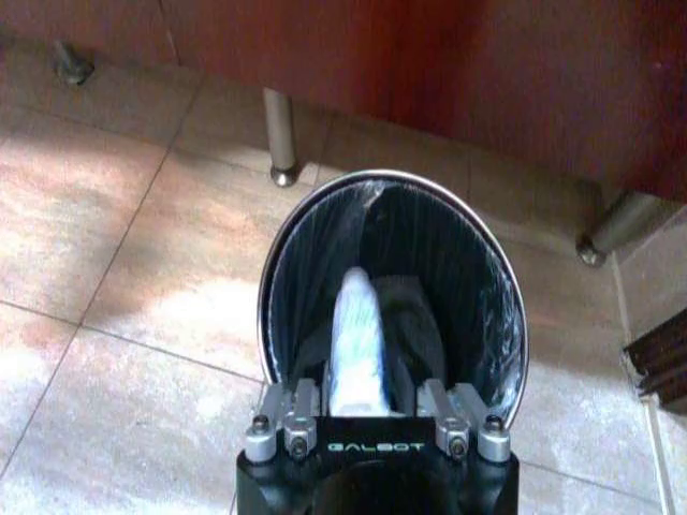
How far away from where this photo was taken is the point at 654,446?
0.537m

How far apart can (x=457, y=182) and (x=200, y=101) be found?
0.563 m

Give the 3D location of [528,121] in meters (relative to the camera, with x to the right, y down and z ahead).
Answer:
(0.238, -0.139, 0.456)

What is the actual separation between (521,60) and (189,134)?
613 mm

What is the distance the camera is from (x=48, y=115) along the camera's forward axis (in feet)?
2.351

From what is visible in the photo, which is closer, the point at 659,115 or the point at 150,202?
the point at 659,115

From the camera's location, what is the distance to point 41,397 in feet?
1.668

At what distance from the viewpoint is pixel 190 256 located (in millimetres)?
615

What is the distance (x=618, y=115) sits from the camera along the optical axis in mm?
425

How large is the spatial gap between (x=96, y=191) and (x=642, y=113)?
33.60 inches

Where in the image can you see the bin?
(281, 259)

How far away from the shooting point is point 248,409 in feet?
1.720

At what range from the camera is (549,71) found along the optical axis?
40.9 centimetres

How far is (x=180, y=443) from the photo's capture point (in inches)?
19.63

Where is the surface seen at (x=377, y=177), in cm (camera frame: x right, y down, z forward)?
(3.0, -6.2, 34.0)

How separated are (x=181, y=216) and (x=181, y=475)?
1.103ft

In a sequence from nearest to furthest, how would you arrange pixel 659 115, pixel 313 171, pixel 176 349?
pixel 659 115
pixel 176 349
pixel 313 171

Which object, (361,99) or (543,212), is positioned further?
(543,212)
